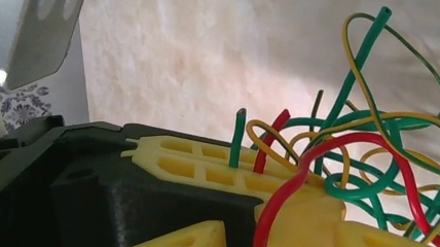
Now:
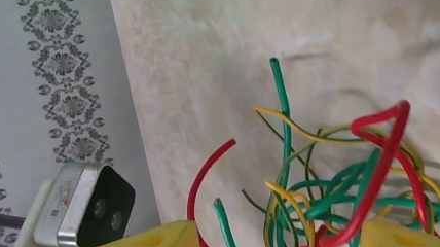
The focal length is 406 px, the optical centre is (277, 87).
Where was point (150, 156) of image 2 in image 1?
[88, 50]
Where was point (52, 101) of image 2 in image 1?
out of view
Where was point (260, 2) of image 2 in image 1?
out of view
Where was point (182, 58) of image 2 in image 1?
out of view
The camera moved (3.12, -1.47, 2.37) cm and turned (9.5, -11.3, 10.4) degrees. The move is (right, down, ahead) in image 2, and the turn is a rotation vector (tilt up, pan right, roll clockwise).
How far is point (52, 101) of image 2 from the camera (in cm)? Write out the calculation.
Same point in image 1: out of view, so can't triangulate
Depth ≈ 54.2 cm
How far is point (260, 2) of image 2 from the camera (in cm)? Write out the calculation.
Same point in image 1: out of view, so can't triangulate
Depth ≈ 20.5 cm
